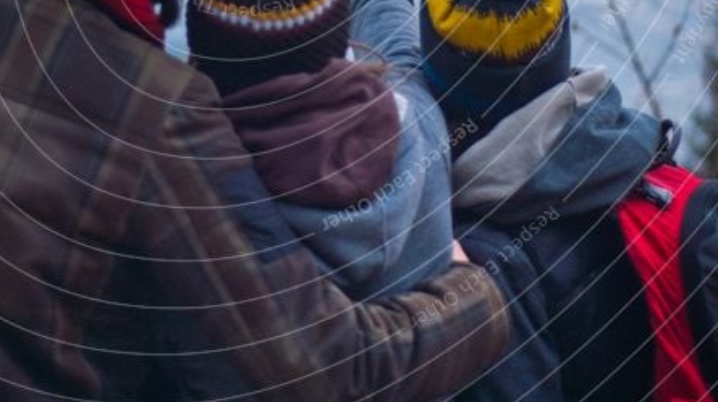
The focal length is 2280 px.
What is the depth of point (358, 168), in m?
2.582
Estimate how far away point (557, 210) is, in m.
2.770
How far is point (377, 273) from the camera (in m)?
2.659
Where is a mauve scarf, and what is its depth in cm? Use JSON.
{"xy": [320, 133], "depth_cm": 257.6}
